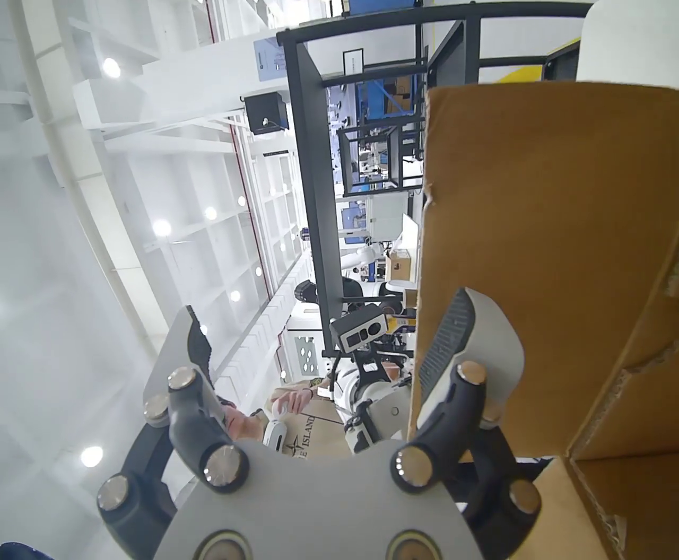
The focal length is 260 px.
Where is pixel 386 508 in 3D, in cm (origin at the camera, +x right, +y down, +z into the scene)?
(1.2, 4.9, 5.3)

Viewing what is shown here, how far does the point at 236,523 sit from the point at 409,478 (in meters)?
0.038

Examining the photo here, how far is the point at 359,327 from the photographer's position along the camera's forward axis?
293 millimetres

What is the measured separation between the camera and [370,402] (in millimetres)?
263

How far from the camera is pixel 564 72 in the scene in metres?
0.585

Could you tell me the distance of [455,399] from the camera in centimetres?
6.7

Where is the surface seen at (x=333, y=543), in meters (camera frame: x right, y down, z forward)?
(0.001, 0.053, 0.050)

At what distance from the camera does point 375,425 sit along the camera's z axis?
0.252 metres

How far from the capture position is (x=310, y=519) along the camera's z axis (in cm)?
5.3

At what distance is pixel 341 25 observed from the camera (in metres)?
0.432

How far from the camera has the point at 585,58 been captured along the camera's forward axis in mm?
288

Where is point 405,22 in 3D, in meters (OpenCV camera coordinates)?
(0.136, -0.470, 0.434)

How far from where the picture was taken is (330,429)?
92.3 cm
